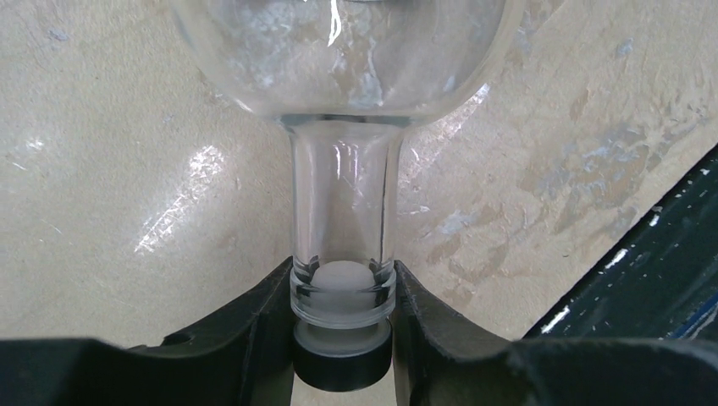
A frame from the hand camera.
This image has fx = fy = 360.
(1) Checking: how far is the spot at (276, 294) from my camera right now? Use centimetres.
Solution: I'd estimate 11 centimetres.
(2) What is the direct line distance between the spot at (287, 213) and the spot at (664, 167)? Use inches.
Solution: They're about 7 inches apart.
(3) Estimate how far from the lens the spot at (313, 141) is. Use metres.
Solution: 0.13 metres, roughly.
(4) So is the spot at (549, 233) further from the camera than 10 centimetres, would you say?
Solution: yes
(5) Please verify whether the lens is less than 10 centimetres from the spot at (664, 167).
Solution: no
